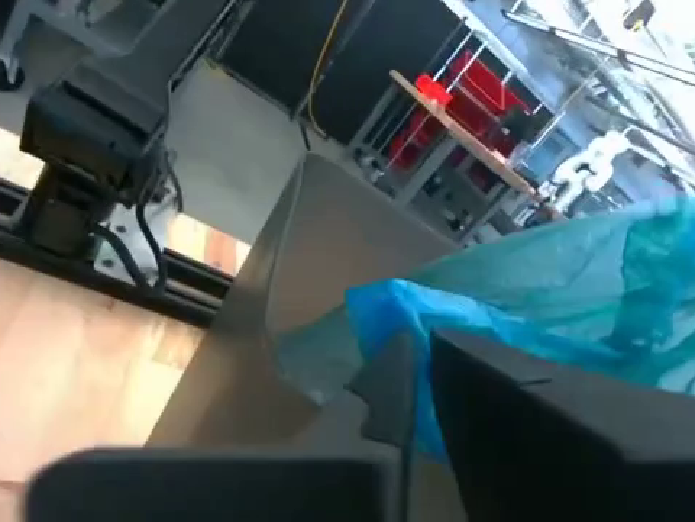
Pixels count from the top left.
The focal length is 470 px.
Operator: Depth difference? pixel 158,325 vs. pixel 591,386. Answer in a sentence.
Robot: My estimate is 0.362m.
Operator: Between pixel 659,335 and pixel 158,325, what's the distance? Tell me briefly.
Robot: Close to 0.393m.
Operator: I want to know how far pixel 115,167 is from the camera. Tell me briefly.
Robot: Around 0.346m.
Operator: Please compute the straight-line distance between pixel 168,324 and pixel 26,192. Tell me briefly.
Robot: 0.165m
